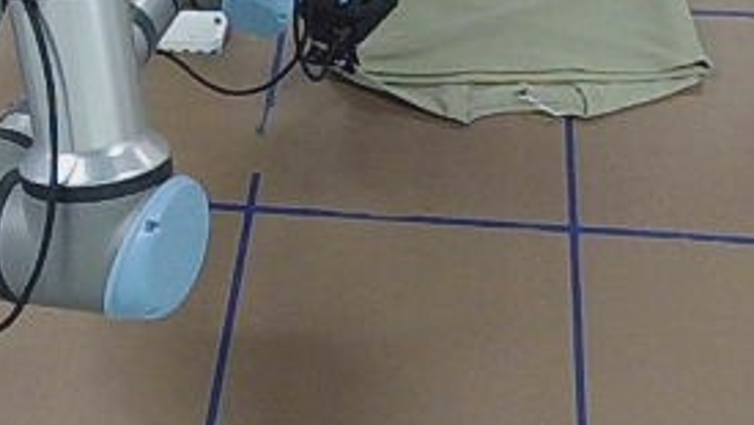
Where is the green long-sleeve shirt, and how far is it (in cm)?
(481, 23), 143.0 cm
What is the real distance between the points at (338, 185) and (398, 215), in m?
0.087
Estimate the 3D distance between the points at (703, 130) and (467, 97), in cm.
31.3
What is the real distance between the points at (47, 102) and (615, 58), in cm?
88.3
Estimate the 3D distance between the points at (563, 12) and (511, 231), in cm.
39.2
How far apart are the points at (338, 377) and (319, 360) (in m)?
0.030
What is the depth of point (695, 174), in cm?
128.8
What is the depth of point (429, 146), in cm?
131.1
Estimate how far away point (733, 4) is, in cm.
146.6
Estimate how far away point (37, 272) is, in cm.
78.4
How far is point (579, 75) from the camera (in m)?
1.374
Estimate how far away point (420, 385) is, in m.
1.113
